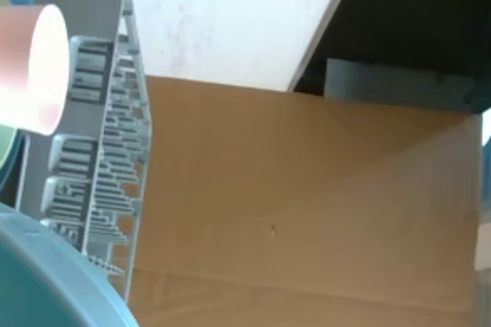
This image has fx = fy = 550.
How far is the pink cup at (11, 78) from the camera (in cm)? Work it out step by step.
Physical size ≈ 6.5 cm
Endpoints: (3, 122), (26, 7)
Apparent size = √((26 - 3)² + (122 - 7)²) = 117 px
Depth = focal length × physical size / apparent size = 550 × 6.5 / 117 = 30.6 cm
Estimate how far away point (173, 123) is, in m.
1.111
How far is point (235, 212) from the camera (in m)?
1.092
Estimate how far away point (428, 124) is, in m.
1.082
